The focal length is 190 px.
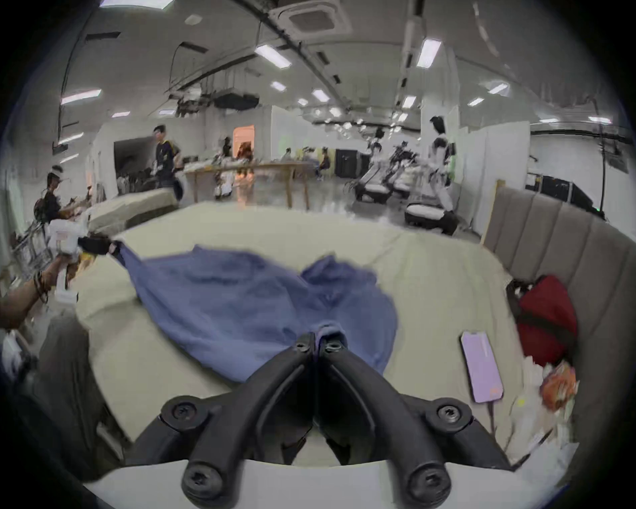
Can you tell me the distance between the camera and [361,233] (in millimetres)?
810

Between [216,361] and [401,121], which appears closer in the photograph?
[216,361]

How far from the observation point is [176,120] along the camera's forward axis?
4.633m

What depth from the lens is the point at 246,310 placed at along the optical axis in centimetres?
34.5

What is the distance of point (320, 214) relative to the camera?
1.067 m

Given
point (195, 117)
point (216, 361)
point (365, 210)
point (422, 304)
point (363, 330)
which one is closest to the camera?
point (216, 361)

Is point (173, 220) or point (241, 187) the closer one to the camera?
point (173, 220)

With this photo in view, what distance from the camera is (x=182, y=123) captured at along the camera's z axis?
488.8 cm

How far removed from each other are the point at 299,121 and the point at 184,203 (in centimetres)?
636.2

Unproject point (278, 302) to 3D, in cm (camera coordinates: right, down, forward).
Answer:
(-7.9, 9.7, 36.9)

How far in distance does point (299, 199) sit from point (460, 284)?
3.628 metres

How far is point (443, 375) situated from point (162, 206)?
2538 millimetres

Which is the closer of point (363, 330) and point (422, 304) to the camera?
point (363, 330)

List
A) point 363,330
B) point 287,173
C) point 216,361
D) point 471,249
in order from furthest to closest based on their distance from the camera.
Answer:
point 287,173
point 471,249
point 363,330
point 216,361

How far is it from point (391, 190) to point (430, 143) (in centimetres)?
220.7

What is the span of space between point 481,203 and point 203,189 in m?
4.295

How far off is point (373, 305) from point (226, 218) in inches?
35.31

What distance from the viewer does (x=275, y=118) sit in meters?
5.804

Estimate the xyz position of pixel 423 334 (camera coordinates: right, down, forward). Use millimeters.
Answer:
(210, 160, 319)

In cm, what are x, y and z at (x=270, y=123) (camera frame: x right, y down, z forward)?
(-171.9, -475.4, 573.6)

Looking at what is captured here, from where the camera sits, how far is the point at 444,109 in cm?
346.3

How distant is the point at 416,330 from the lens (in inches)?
13.03

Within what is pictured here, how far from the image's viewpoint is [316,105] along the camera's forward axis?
6.101 meters
